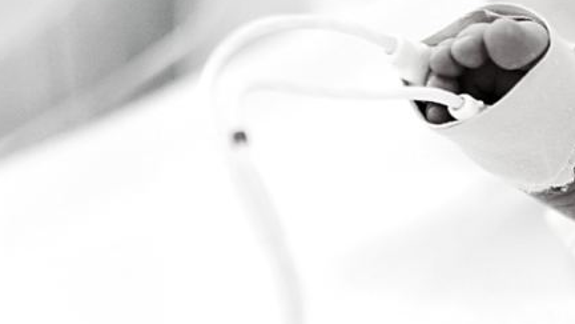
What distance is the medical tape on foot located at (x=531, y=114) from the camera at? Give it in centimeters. 32.1
